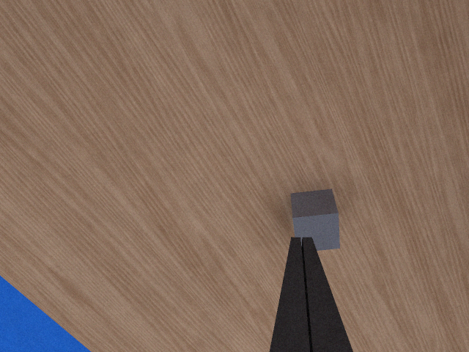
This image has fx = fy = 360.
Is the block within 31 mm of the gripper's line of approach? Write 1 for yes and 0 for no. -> 0
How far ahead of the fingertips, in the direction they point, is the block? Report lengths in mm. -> 80
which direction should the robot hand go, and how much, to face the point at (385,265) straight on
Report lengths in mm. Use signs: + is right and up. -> [+81, -118]
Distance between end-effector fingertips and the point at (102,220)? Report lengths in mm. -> 193
